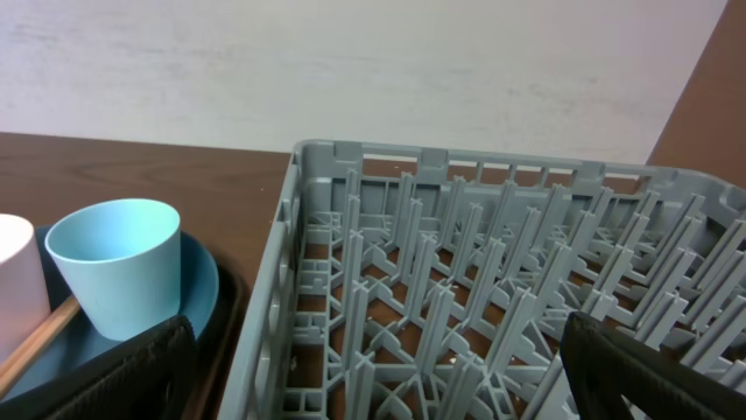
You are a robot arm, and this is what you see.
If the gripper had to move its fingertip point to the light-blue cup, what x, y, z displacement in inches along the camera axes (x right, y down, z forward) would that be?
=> (-7.5, -0.3, 7.2)
